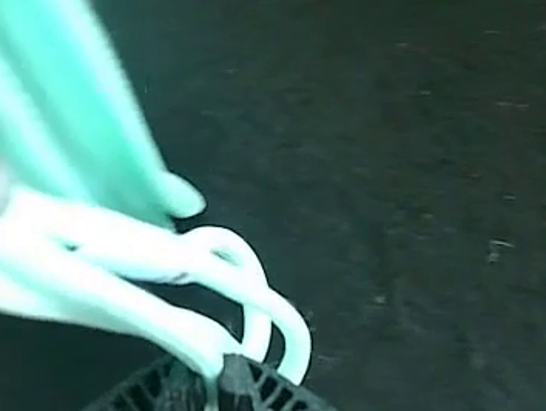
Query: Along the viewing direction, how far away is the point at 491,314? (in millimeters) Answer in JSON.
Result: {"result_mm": 211}
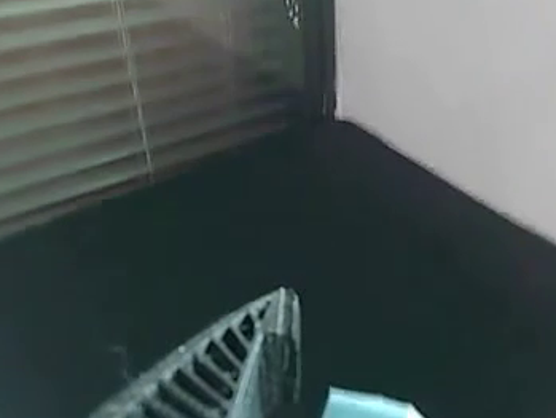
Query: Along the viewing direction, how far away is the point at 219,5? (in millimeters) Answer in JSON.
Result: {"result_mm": 616}
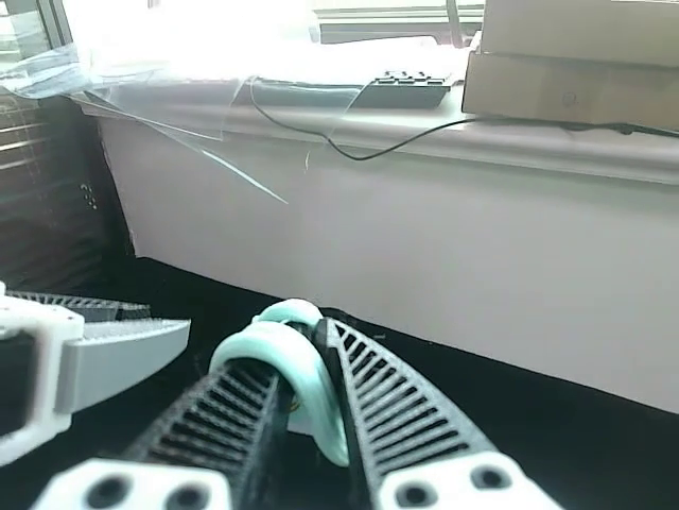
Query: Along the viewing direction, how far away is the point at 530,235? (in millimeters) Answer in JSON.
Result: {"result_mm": 452}
